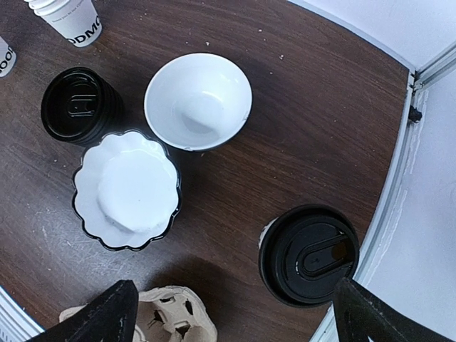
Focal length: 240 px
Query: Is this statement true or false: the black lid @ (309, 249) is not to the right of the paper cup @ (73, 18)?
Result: false
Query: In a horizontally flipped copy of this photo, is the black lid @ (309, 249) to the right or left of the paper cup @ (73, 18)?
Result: left
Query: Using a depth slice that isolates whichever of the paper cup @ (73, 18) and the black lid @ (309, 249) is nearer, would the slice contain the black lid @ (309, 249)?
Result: yes
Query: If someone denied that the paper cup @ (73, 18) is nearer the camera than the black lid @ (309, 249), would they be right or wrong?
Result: right
